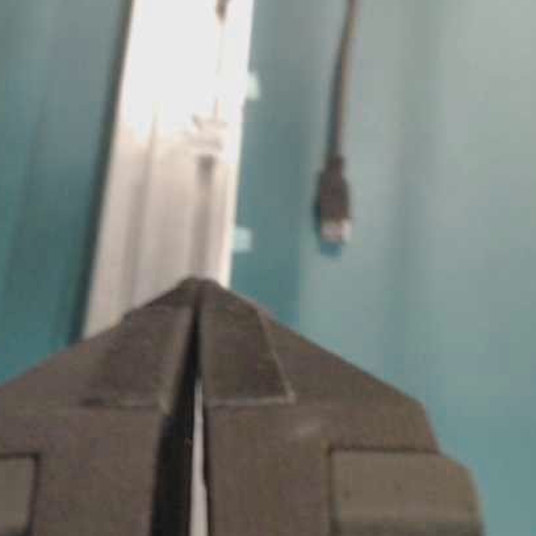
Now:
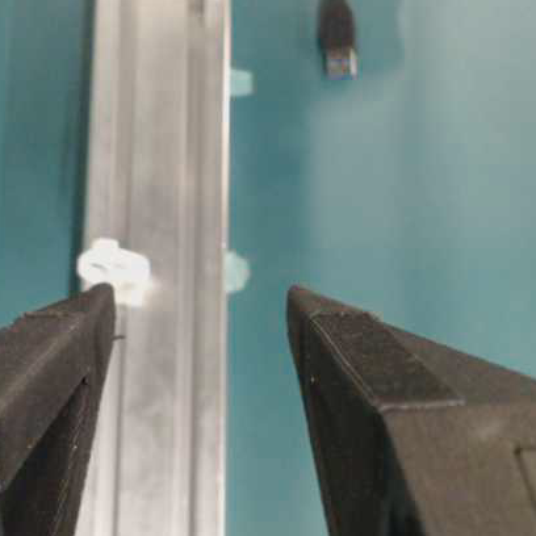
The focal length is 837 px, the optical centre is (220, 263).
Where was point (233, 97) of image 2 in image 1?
[233, 252]
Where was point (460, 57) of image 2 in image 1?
[446, 235]
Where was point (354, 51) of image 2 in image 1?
[347, 220]
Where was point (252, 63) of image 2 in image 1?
[253, 223]
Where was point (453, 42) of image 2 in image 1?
[440, 221]
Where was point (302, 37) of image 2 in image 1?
[301, 203]
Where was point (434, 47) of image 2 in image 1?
[422, 224]
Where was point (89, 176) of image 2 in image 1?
[88, 314]
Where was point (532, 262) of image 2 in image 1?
[509, 435]
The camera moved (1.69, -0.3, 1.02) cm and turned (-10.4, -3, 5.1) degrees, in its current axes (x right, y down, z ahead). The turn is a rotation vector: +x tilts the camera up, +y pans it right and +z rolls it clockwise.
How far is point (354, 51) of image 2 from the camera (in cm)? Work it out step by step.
Match in image 1: (347, 220)
Lens distortion: small
With the camera's turn undone = (347, 220) rotated by (10.4, 3, -5.1) degrees = (385, 50)
Shift in x = 385 - 354 = 31 px
Pixels from centre = 385 - 220 = 165 px
Depth = (focal length * move right - pixels from centre * move ahead) / shift = (837 * 1.69 - 165 * 1.02) / 31 = (1414.53 - 168.3) / 31 = 1246.23 / 31 = 40.2 cm
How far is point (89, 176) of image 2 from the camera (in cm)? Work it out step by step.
Match in image 1: (88, 314)
Lens distortion: small
With the camera's turn undone = (88, 314) rotated by (10.4, 3, -5.1) degrees = (130, 171)
Shift in x = 130 - 89 = 41 px
Pixels from centre = 130 - 220 = -90 px
Depth = (focal length * move right - pixels from centre * move ahead) / shift = (837 * 1.69 - (-90) * 1.02) / 41 = (1414.53 - (-91.8)) / 41 = 1506.33 / 41 = 36.7 cm
